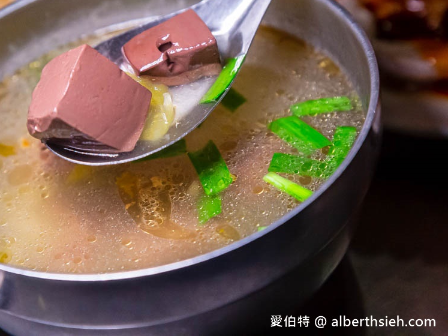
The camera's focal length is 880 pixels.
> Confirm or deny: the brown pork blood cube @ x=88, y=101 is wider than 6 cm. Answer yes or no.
no
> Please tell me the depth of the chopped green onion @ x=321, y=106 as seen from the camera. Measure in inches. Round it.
10 in
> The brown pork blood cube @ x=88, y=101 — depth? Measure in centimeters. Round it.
23 cm
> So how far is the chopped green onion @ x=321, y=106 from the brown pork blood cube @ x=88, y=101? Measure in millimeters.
73 mm
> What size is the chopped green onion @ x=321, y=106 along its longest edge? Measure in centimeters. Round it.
2 cm
